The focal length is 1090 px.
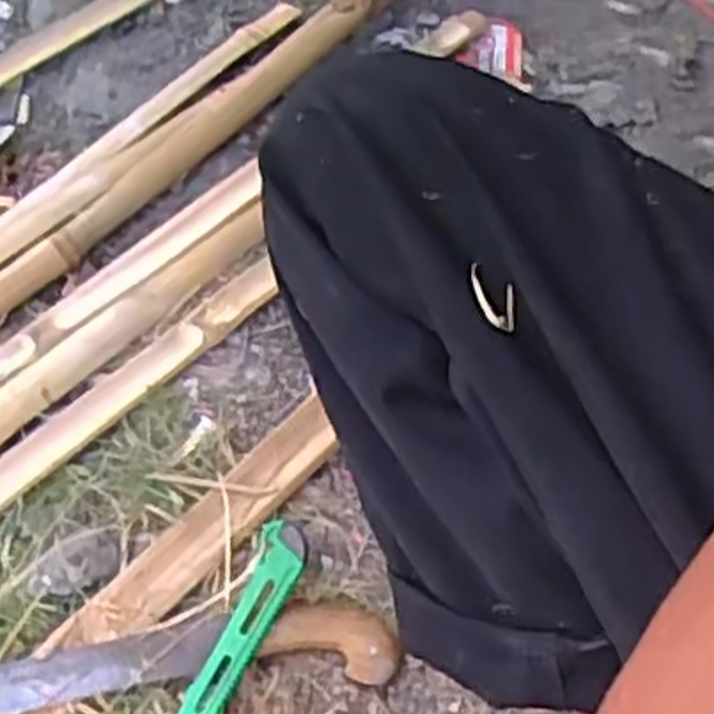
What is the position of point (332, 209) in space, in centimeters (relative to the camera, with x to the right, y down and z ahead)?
(-1.0, -5.9, 43.4)

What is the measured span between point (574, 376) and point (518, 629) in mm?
132

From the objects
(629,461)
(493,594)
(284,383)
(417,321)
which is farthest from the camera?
(284,383)

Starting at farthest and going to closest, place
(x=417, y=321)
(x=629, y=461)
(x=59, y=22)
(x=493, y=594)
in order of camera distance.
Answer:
(x=59, y=22) → (x=493, y=594) → (x=417, y=321) → (x=629, y=461)

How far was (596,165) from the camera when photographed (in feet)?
1.406

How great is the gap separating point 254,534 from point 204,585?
0.147ft

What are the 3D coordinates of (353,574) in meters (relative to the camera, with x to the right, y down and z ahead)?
(-0.002, 0.138, 0.691)

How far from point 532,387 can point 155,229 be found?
0.488 meters

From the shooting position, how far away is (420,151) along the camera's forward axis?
424 mm

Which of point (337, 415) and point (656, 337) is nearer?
point (656, 337)

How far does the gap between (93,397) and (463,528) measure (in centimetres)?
37.1

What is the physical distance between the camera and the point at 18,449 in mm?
735

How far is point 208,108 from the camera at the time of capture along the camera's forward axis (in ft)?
2.819

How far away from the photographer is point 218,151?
862mm

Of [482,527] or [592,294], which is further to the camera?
[482,527]

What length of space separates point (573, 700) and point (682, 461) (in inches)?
5.35

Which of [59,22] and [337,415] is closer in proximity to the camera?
[337,415]

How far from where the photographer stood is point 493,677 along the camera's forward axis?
0.471 m

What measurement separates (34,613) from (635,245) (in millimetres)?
453

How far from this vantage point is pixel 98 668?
2.136 ft

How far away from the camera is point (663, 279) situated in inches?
15.75

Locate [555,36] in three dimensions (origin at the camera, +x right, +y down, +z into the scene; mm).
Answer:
(168, -271, 917)

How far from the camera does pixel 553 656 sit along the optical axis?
451 millimetres
